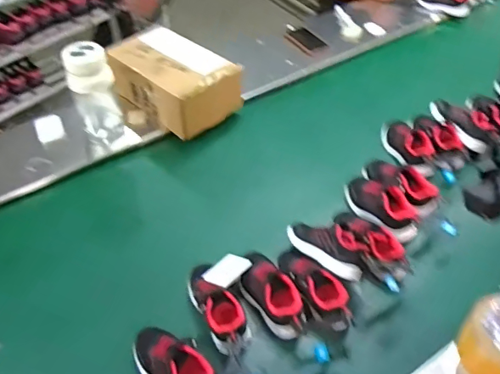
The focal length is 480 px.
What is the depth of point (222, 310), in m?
0.779
